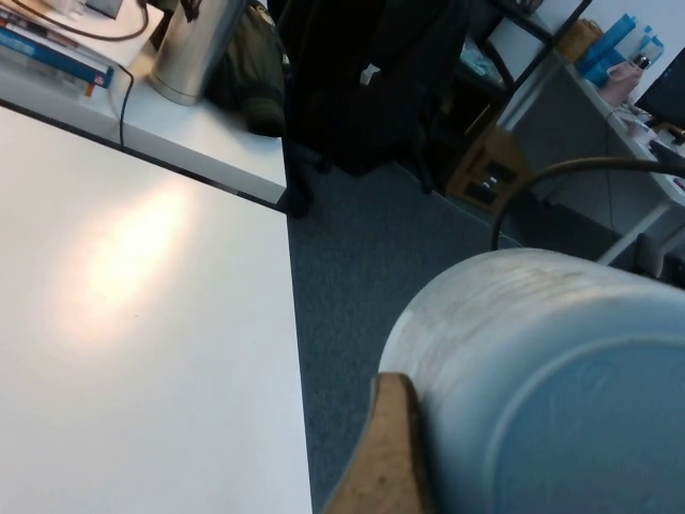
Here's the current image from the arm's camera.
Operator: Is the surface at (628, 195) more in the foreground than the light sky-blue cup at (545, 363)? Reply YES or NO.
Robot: NO
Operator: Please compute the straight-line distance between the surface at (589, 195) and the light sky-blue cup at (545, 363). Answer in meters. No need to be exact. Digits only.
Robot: 3.6
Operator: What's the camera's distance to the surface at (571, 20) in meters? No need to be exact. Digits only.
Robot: 2.8
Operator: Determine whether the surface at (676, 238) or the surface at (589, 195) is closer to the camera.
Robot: surface at (676, 238)
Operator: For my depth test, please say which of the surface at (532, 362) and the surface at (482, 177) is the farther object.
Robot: surface at (482, 177)
